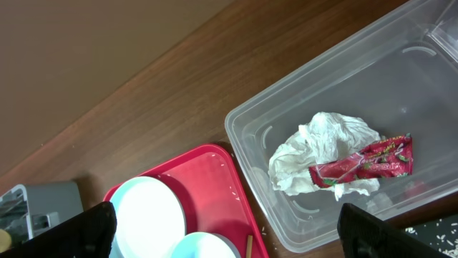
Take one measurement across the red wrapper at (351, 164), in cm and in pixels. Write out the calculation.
Actual span ≈ 13.3 cm
Edge pixels: (309, 172), (412, 153)
Span in pixels = √((412 - 309)² + (172 - 153)²) = 105 px
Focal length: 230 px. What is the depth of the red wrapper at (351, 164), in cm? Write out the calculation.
Depth = focal length · actual span / span in pixels = 230 · 13.3 / 105 = 29.1 cm
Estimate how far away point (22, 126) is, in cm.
51.5
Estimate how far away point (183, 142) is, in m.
0.45
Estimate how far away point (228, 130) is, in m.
0.30
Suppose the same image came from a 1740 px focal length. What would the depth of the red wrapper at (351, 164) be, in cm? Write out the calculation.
Depth = focal length · actual span / span in pixels = 1740 · 13.3 / 105 = 220.4 cm
